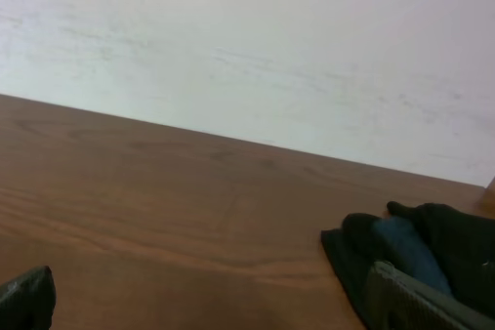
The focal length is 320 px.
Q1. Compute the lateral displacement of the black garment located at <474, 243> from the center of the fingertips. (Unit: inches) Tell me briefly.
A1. Just about 12.4 inches right.

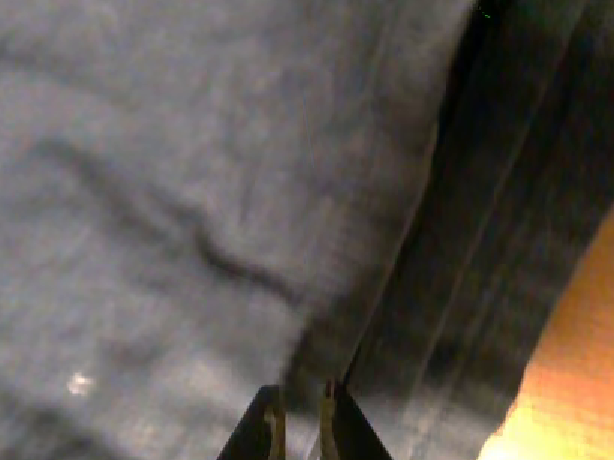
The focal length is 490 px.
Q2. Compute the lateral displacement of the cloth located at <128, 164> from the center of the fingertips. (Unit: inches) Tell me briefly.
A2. Just about 1.5 inches left.

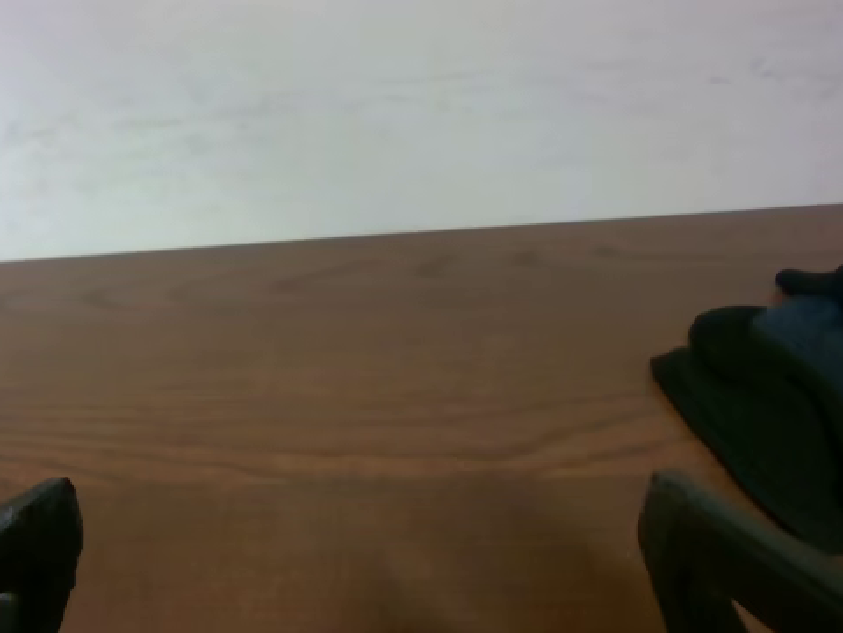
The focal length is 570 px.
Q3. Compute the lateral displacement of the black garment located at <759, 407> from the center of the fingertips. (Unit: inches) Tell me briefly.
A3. Just about 8.8 inches right.

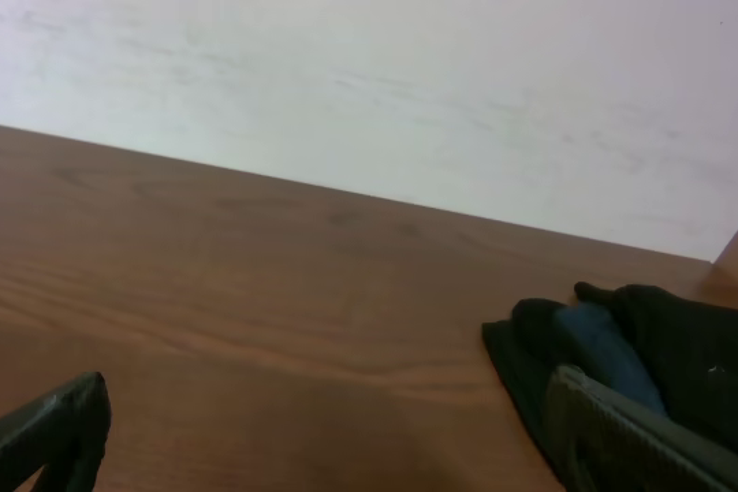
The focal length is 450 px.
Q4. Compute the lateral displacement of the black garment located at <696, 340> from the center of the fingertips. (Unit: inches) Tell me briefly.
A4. Just about 12.4 inches right.

